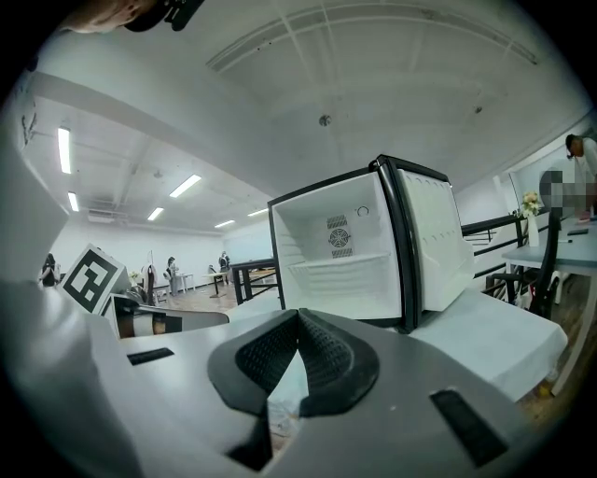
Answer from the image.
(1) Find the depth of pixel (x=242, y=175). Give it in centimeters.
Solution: about 171.5 centimeters
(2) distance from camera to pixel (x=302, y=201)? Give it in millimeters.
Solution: about 494 millimeters
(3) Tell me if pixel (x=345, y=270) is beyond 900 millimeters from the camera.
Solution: no
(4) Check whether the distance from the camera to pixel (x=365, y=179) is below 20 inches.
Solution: yes
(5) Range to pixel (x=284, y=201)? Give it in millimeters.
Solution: about 495 millimeters
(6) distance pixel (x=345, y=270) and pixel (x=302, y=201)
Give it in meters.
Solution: about 0.344 meters
